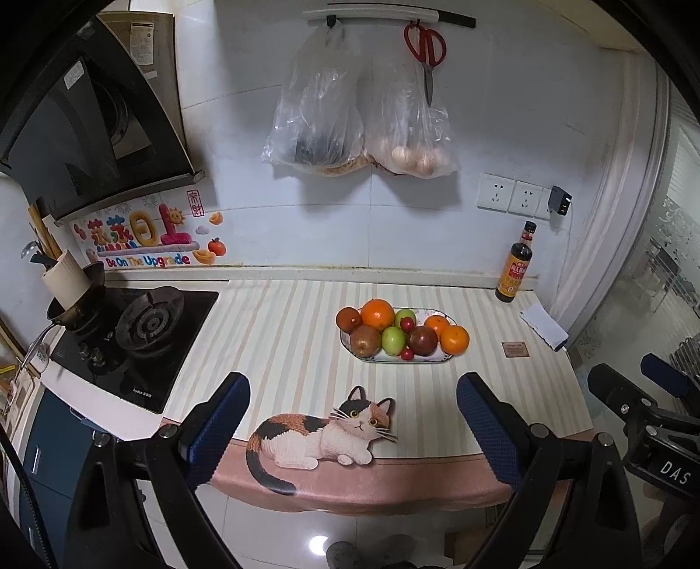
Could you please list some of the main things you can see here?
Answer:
Fruit plate, sauce bottle, stove, scissors, hanging bags, wall sockets
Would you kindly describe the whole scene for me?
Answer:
This is a kitchen counter seen through a wide-angle lens, with a striped covering and a plate of mixed fruit in the middle. A black stove and range hood are on the left, and a dark bottle stands near the wall sockets on the right. Two filled bags and a pair of red-handled scissors hang on the wall, and a cat picture decorates the front edge of the counter.
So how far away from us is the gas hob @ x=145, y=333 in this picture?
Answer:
The scene depth at the gas hob @ x=145, y=333 is 58.4 centimeters.
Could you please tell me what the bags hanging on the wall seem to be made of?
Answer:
Clear, thin plastic
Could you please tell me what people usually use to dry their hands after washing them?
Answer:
A towel
